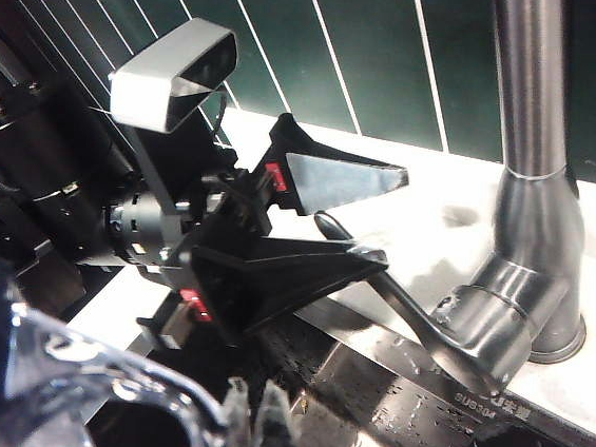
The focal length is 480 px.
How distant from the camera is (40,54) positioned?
2.687 feet

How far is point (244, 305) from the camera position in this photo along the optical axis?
23.1cm

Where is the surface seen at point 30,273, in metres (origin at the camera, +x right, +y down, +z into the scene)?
(-0.144, 0.027, 0.261)

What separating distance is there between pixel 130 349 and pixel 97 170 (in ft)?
0.660

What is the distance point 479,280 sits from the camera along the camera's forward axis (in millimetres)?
231

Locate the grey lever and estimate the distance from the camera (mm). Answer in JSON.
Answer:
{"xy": [409, 305], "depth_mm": 217}

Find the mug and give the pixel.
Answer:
(51, 384)

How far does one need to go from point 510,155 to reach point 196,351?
322mm

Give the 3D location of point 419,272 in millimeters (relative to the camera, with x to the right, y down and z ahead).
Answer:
(89, 36, 354)

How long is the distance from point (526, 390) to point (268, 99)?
0.317 metres

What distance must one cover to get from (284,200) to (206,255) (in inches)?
4.02

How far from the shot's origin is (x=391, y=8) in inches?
11.27

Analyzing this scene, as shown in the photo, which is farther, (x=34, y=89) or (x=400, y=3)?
(x=400, y=3)

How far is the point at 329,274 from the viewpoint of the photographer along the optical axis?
0.700 feet

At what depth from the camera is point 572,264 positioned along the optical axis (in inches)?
8.82

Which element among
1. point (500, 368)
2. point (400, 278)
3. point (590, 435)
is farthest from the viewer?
point (400, 278)

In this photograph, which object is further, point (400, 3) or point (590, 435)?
point (400, 3)

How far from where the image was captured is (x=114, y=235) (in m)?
0.266

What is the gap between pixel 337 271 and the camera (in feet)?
0.693
